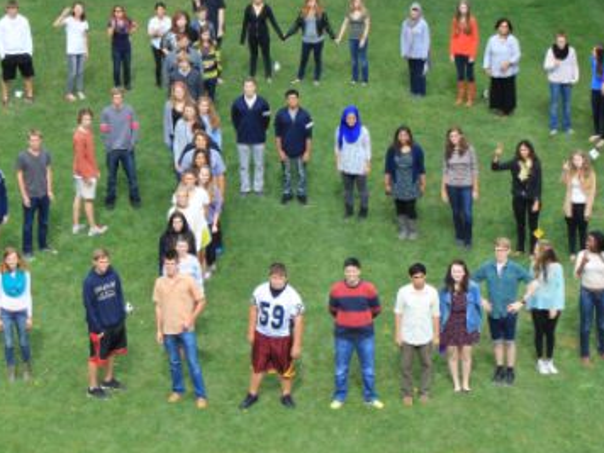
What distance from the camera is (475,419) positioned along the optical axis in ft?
61.7

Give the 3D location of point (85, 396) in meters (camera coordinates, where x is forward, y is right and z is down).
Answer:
(19.29, -2.54, 1.99)

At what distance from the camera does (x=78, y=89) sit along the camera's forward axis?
2711cm

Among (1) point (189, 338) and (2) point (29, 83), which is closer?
(1) point (189, 338)

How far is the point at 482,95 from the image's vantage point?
2720cm

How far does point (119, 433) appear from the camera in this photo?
18.5 metres

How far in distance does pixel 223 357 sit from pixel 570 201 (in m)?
5.27

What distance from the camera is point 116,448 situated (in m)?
18.2

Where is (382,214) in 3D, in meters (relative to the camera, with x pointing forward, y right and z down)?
(23.61, 1.15, -0.17)

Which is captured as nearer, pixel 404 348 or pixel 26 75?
pixel 404 348

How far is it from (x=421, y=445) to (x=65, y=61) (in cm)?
1266

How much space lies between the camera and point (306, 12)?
26724 millimetres

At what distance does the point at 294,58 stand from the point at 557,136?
5.13 metres

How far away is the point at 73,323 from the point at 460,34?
28.9 feet

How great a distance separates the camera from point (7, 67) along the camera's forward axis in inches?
1047

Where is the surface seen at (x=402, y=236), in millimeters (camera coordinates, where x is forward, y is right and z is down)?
(22891, 1401, 141)

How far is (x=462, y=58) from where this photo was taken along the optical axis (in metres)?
26.5

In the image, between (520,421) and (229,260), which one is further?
(229,260)

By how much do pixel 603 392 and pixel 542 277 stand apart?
5.02 feet

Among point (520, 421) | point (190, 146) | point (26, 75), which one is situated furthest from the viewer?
point (26, 75)

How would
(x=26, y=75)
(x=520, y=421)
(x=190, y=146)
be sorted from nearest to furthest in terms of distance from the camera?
(x=520, y=421) → (x=190, y=146) → (x=26, y=75)

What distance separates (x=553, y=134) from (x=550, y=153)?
2.02 ft

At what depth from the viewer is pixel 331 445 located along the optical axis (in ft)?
60.0
